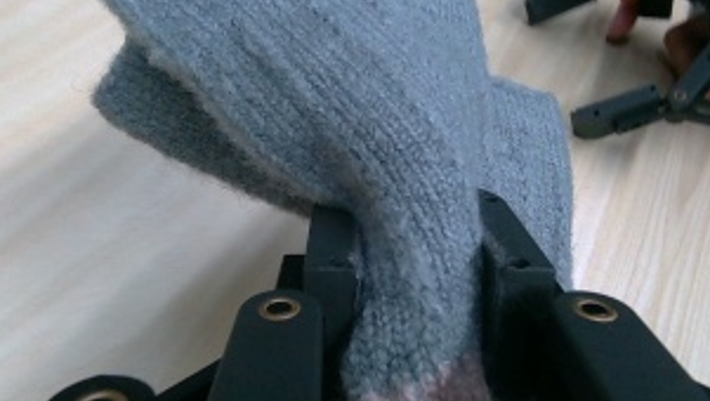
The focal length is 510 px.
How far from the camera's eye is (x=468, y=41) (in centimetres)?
14.0

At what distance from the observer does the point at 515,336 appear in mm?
79

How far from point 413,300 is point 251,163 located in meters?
0.042

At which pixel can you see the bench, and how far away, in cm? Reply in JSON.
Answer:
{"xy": [3, 149], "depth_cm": 18.0}

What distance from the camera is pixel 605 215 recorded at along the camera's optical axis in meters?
0.251

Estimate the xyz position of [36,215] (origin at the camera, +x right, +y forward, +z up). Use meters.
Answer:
(-0.107, 0.172, -0.005)

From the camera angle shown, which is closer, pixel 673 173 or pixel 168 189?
pixel 168 189

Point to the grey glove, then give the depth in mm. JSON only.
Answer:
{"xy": [357, 114], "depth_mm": 90}

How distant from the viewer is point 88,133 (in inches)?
7.56

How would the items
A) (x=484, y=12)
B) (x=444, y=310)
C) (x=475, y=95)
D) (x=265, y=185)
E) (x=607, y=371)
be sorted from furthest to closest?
(x=484, y=12) > (x=475, y=95) > (x=265, y=185) > (x=444, y=310) > (x=607, y=371)

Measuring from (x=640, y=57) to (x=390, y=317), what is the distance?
0.320 meters

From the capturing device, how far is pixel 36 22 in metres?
0.207

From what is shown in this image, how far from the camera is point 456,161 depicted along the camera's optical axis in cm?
9.3

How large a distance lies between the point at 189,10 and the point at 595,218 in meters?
0.217

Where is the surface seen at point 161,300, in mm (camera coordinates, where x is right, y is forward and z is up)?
(-65, 172, -33)

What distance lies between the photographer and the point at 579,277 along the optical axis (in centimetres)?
22.8

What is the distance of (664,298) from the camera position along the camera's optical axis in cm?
23.6

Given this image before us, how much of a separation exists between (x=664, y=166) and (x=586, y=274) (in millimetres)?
99

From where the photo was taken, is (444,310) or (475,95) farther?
(475,95)
